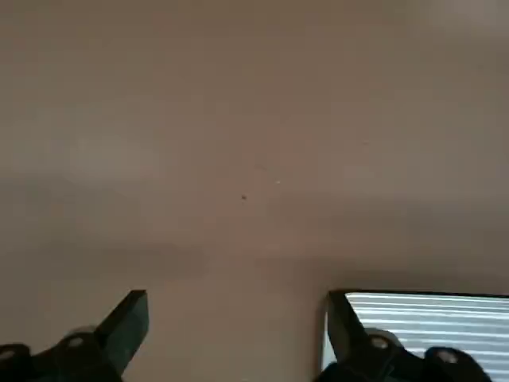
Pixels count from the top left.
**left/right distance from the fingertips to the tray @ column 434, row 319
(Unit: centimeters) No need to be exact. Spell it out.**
Right: twenty centimetres

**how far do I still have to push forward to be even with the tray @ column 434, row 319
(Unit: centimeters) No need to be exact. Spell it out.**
Sixteen centimetres

